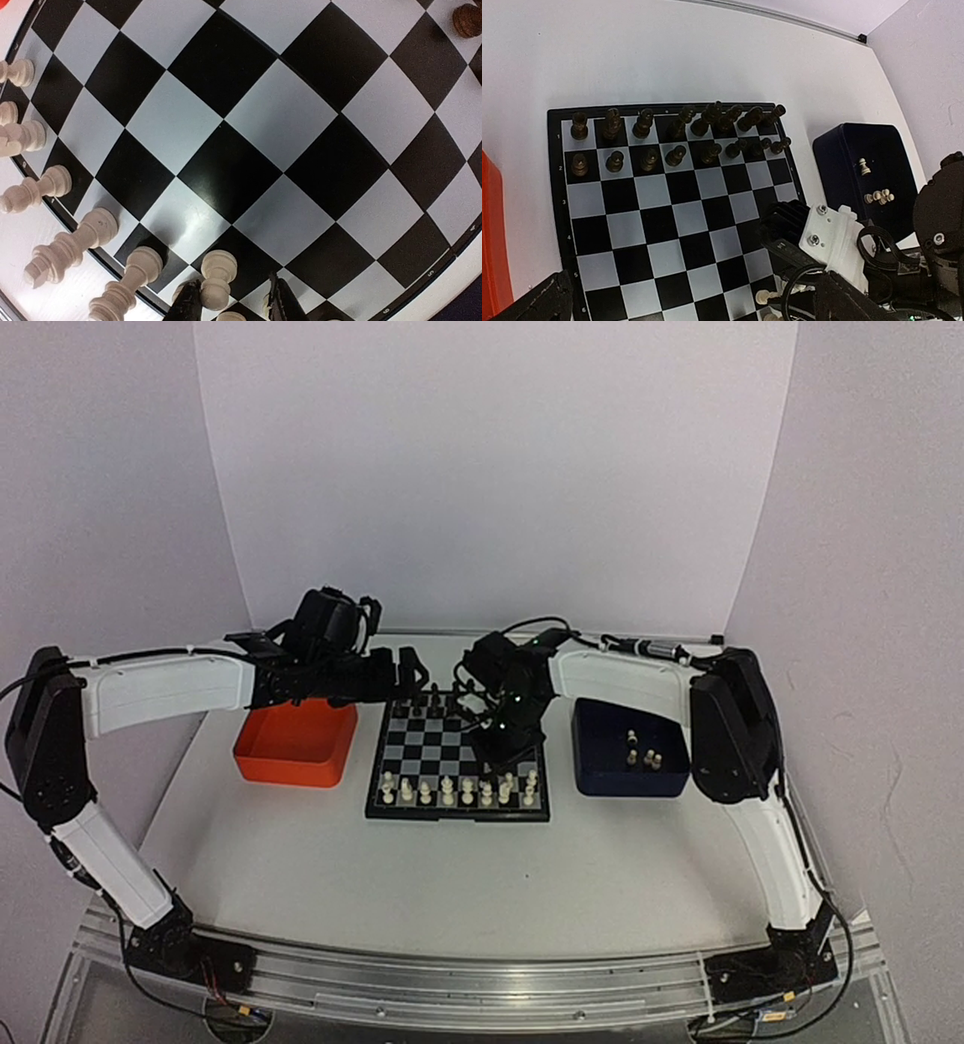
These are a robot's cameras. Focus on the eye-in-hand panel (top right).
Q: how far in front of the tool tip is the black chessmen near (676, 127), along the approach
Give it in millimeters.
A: About 205 millimeters.
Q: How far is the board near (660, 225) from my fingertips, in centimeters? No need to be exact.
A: About 17 centimeters.
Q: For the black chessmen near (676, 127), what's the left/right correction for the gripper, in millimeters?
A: 17 millimeters left.
